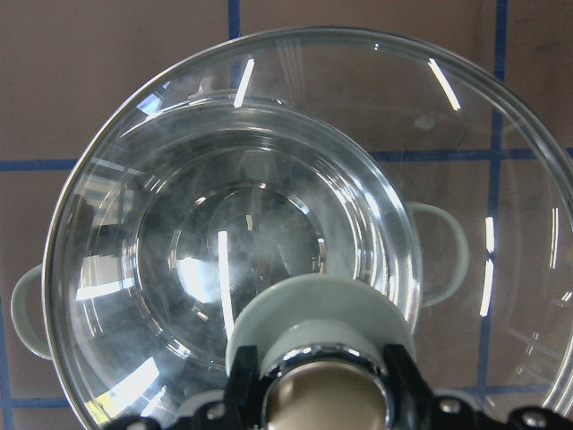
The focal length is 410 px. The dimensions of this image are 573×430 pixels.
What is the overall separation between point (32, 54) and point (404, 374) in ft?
1.340

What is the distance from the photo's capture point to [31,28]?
0.367 m

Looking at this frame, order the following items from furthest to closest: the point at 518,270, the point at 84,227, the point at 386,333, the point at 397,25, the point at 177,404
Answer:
the point at 518,270, the point at 397,25, the point at 177,404, the point at 84,227, the point at 386,333

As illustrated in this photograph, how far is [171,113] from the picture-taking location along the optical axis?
0.188m

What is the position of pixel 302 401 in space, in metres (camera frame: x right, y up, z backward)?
(0.003, -0.056, -0.122)

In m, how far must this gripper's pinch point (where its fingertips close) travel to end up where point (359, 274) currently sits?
0.133

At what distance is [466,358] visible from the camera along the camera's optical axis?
0.416 metres

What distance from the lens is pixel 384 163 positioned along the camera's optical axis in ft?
1.275

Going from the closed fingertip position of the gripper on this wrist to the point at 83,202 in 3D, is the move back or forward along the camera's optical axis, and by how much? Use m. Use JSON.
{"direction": "forward", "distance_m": 0.024}

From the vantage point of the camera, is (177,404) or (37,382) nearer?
(177,404)

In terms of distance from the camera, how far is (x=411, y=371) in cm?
13.3

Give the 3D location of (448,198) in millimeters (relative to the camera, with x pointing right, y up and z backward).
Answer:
(150, 13, -394)

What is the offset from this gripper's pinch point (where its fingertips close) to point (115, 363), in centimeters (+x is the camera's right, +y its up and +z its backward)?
(-10.1, -1.8, -5.3)

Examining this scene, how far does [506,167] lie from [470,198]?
0.044m

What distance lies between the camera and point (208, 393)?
233 millimetres

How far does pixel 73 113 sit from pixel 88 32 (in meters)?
0.073

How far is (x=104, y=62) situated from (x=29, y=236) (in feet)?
0.584

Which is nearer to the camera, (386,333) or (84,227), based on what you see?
(386,333)

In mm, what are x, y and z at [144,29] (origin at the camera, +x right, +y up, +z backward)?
(-132, 164, -369)

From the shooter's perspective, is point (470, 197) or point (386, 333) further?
point (470, 197)

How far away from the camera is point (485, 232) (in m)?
0.399

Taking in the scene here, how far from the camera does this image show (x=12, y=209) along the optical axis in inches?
15.28

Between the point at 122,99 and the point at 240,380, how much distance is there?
324 mm

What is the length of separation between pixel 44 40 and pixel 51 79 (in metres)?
0.034

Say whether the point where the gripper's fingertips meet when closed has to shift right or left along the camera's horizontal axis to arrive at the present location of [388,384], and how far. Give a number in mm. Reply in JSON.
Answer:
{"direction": "right", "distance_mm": 19}

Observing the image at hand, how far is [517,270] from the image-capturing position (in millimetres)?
405

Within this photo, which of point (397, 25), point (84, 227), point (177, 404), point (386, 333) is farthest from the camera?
point (397, 25)
